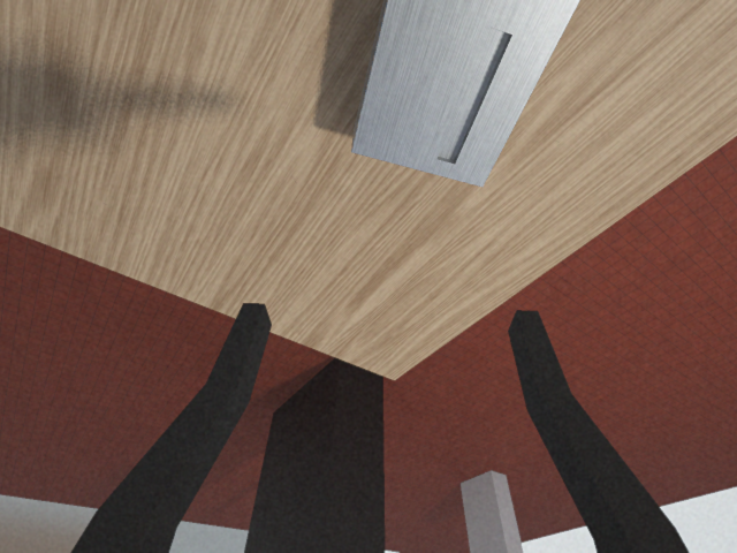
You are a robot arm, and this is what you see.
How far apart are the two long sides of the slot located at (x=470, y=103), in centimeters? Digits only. 1.3
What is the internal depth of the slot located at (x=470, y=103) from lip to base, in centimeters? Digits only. 0.5
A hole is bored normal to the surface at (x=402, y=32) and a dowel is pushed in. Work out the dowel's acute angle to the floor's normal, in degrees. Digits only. 0
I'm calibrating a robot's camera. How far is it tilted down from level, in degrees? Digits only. 46
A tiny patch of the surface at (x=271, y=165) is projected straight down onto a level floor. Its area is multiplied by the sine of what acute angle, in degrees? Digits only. 90
